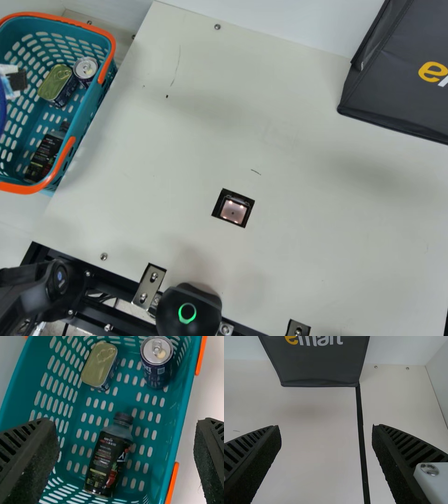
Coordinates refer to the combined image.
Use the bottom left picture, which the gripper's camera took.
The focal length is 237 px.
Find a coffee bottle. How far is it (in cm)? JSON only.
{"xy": [108, 458], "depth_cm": 44.1}
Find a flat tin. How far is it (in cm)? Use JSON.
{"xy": [100, 365], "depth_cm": 50.3}
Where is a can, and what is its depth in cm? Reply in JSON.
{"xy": [157, 362], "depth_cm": 38.5}
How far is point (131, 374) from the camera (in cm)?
54.6
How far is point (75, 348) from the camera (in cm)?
47.4
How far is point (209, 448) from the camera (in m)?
0.097
